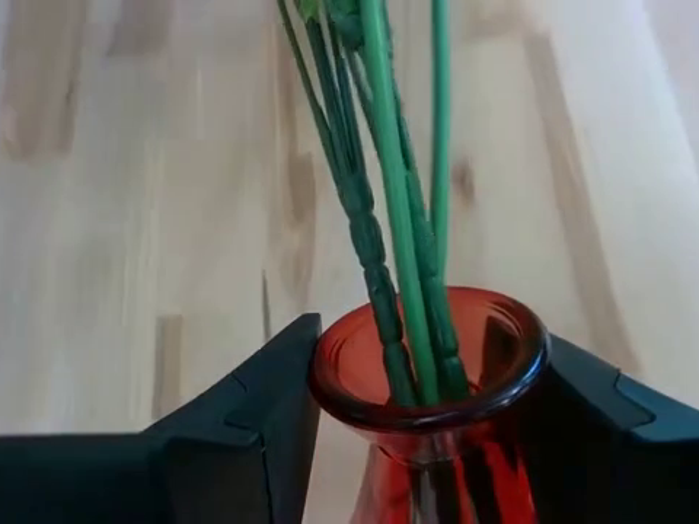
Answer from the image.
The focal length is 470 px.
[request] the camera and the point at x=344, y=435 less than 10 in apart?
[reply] Yes
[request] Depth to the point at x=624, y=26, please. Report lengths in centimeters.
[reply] Roughly 20 cm
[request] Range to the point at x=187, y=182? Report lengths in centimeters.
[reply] Roughly 21 cm
